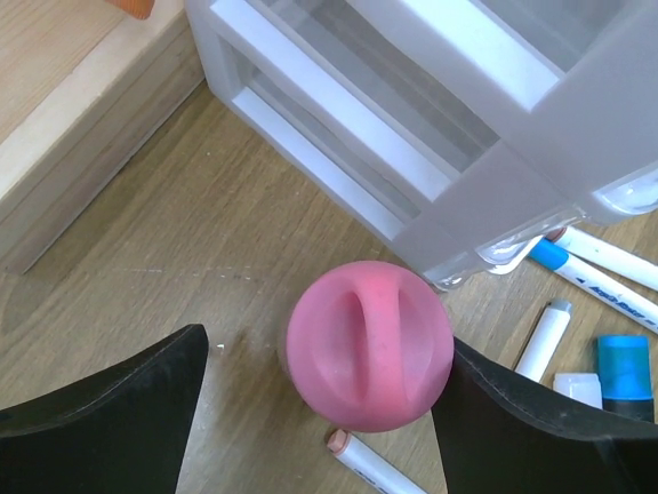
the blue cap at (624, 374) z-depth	226 millimetres
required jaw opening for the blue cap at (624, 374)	25 millimetres
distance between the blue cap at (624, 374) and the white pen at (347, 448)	146 millimetres
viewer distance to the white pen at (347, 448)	213 millimetres
